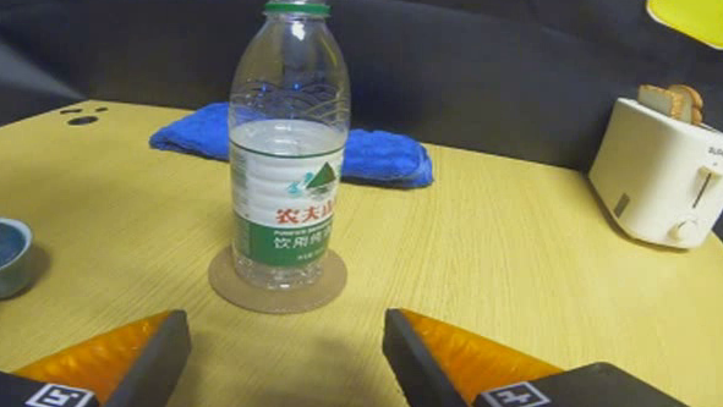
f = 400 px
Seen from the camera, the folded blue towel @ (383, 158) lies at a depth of 423mm.
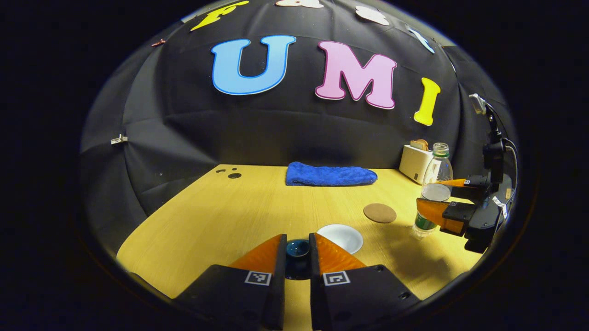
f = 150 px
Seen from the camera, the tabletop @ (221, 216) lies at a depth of 300mm.
